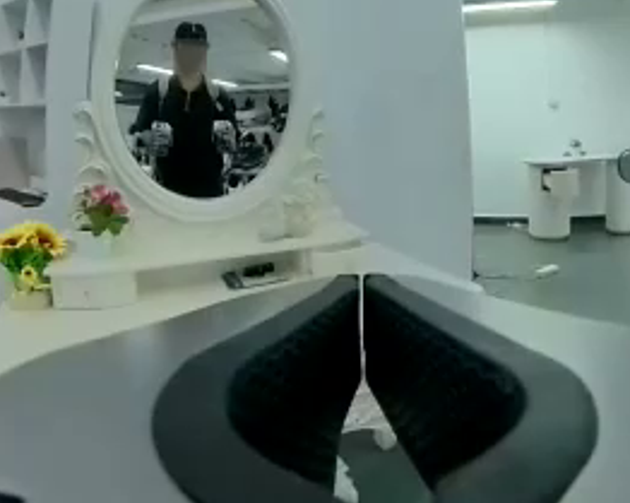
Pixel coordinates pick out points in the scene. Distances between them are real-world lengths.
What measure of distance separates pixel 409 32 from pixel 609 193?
3.306m

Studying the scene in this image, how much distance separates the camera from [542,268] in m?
2.661

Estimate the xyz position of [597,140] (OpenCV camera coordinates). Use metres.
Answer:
(2.952, -0.930, 3.037)

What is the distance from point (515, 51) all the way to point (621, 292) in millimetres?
2655

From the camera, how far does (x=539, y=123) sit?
10.619ft

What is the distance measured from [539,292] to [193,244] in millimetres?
2304

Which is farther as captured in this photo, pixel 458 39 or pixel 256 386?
pixel 458 39

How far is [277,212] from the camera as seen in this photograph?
38.77 inches

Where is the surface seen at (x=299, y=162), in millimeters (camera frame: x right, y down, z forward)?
(-45, -233, 960)

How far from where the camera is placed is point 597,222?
3.381 m

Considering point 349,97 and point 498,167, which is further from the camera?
point 498,167

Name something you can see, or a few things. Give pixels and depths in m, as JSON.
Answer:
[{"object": "table", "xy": [169, 282], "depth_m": 0.851}]

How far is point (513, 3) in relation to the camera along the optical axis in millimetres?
2670

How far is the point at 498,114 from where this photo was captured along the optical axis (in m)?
3.388

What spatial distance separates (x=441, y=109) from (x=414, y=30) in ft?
0.941

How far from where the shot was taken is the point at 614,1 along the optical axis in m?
2.421

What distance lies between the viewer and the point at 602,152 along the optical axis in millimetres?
3052

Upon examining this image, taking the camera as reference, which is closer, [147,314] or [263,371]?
[263,371]
